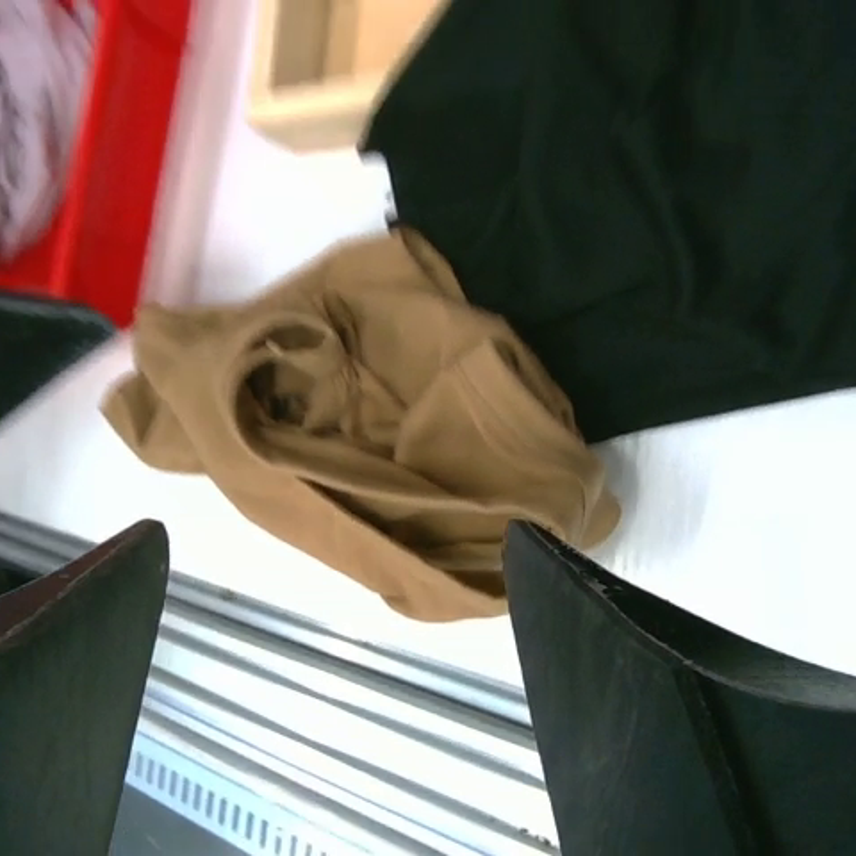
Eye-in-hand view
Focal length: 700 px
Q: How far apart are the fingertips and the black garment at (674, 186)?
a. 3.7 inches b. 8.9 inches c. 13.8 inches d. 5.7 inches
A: b
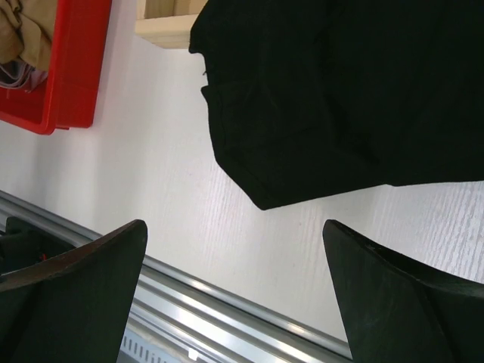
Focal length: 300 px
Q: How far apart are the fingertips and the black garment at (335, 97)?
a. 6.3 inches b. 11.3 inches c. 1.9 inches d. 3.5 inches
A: a
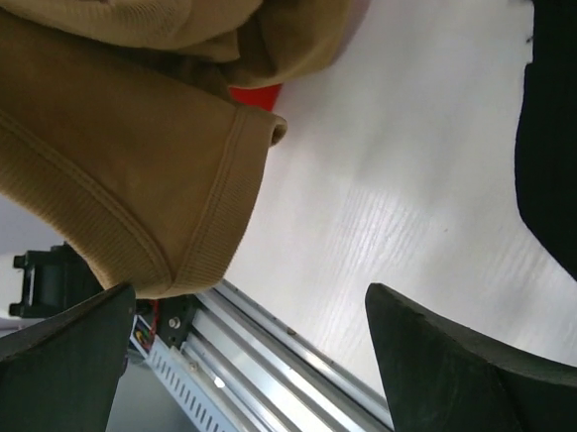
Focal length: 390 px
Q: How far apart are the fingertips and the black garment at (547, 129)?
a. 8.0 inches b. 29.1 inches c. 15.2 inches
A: a
